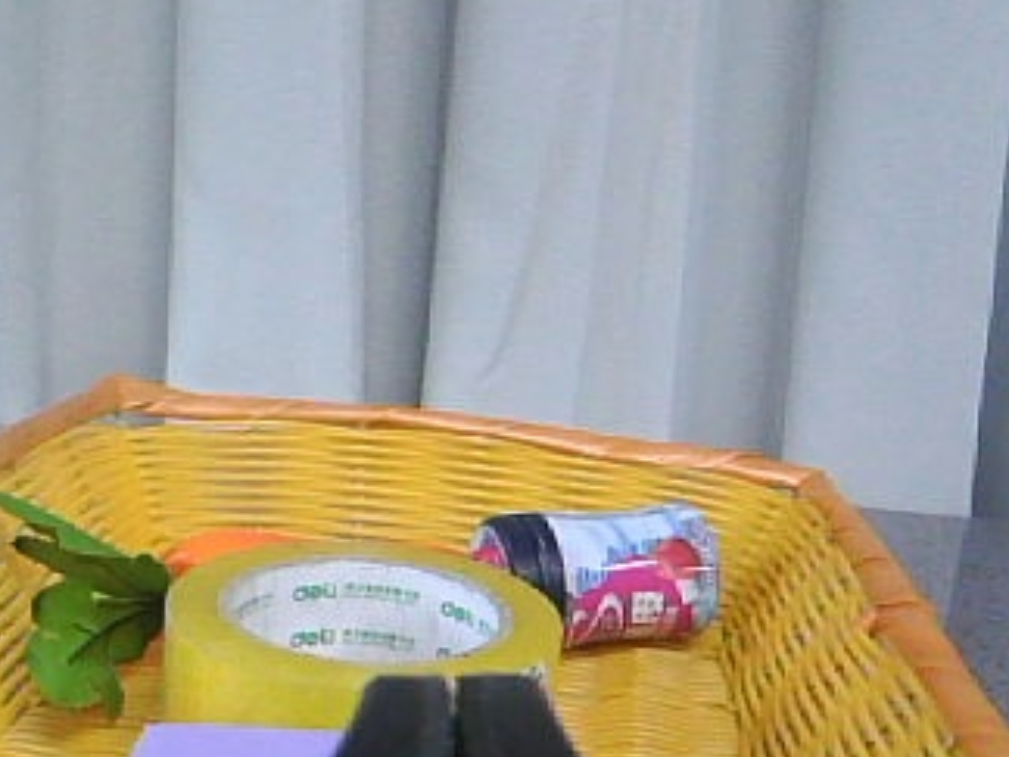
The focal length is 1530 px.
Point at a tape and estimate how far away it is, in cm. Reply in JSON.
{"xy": [300, 661], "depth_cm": 38.3}
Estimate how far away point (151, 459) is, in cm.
57.6
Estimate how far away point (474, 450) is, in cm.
58.7
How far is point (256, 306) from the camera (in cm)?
76.1
